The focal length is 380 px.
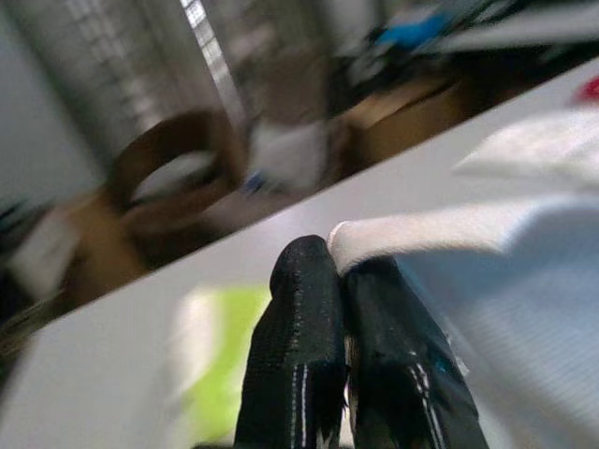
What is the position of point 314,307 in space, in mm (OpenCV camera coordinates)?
(2, 14, 66)

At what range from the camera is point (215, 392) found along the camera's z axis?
318 mm

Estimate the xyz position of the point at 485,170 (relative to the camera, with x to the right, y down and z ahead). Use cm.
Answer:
(27.1, -8.5, 55.7)

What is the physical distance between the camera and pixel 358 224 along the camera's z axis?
0.294ft

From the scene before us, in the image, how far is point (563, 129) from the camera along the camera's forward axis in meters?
0.55

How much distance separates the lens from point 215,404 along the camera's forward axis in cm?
30.7

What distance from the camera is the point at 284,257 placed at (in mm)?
83

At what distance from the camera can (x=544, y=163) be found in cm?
50.5

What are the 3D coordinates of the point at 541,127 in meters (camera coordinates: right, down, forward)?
(0.371, -0.157, 0.582)

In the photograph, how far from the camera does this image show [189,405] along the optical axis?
0.31 m

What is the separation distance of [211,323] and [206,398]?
0.08m

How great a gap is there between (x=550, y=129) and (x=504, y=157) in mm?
97

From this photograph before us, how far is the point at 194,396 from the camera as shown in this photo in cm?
31.3

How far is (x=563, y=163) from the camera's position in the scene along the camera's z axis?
484mm
